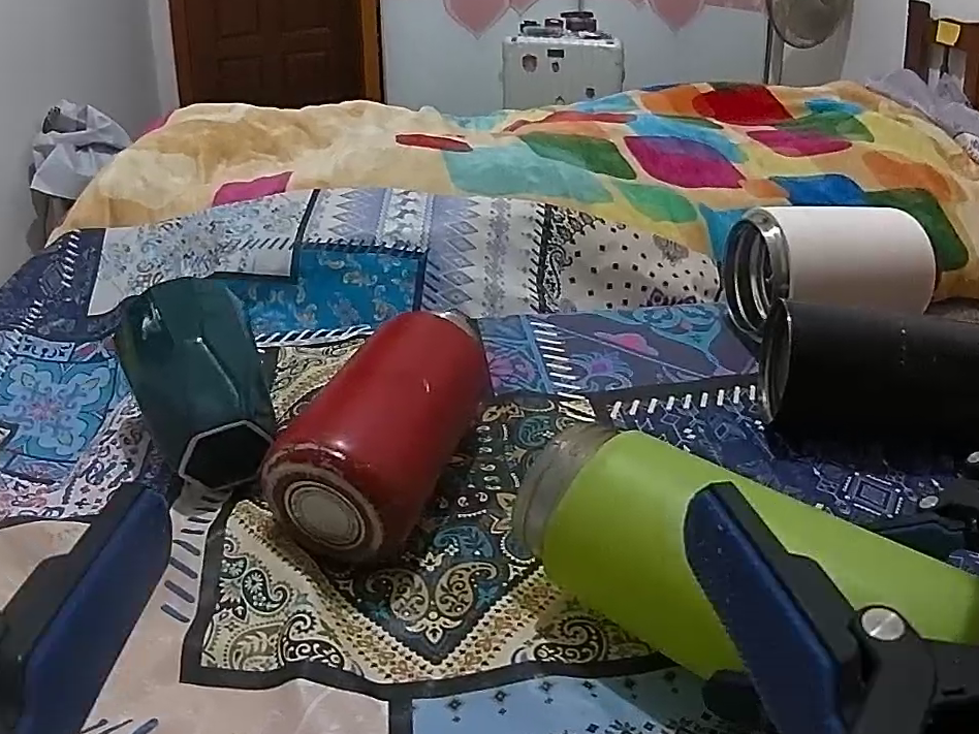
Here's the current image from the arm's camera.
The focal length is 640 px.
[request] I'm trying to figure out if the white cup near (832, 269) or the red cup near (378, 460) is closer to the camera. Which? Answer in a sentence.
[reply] The white cup near (832, 269) and the red cup near (378, 460) differ in depth, and the closer of them is the red cup.
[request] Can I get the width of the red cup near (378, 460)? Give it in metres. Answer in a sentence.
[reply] The span of the red cup near (378, 460) from edge to edge is 0.056 meters.
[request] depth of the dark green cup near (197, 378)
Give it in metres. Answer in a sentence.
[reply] From where the picture was taken, the dark green cup near (197, 378) is about 0.259 meters away.
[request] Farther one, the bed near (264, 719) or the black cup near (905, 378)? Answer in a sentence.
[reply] Depth comparison of the bed and the black cup near (905, 378): the farther is the black cup.
